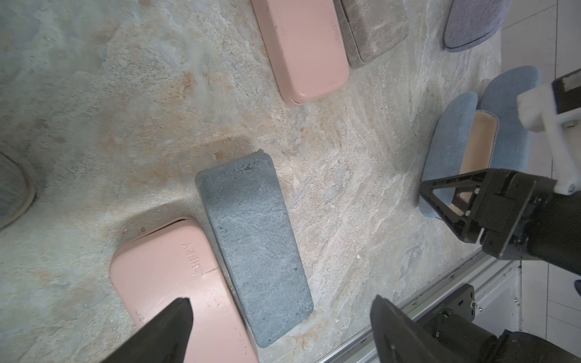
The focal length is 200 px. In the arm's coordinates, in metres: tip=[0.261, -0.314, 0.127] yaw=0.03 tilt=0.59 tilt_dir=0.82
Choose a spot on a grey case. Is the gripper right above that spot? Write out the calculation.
Grey case: at (239, 188)
Going straight down, the gripper lands at: (241, 249)
Gap right in the image: about -0.001 m
Gap up in the image: about 0.048 m
Image right, in the arm's axes = (cos(yaw), sin(yaw)) = (cos(0.03), sin(0.03)) = (1.000, 0.030)
Image up, in the arm's axes = (-sin(yaw), cos(yaw)) = (-0.030, 1.000)
Move = gap right * image right + gap up * image up = -0.001 * (1.000, 0.030) + 0.048 * (-0.030, 1.000) = (-0.002, 0.048) m
Target = tip + move = (0.261, -0.314) + (-0.002, 0.048) = (0.259, -0.266) m
Length of the move = sqrt((-0.002)^2 + 0.048^2) = 0.048 m
Lined up (within 0.02 m)? 0.048 >= 0.02, so no
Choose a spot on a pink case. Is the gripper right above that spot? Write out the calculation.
Pink case: at (299, 24)
Going straight down, the gripper lands at: (241, 249)
Gap right in the image: about 0.053 m
Gap up in the image: about 0.179 m
Image right, in the arm's axes = (cos(yaw), sin(yaw)) = (cos(0.03), sin(0.03)) = (1.000, 0.030)
Image up, in the arm's axes = (-sin(yaw), cos(yaw)) = (-0.030, 1.000)
Move = gap right * image right + gap up * image up = 0.053 * (1.000, 0.030) + 0.179 * (-0.030, 1.000) = (0.048, 0.181) m
Target = tip + move = (0.261, -0.314) + (0.048, 0.181) = (0.309, -0.133) m
Length of the move = sqrt(0.048^2 + 0.181^2) = 0.187 m
Lined up (within 0.02 m)? 0.187 >= 0.02, so no
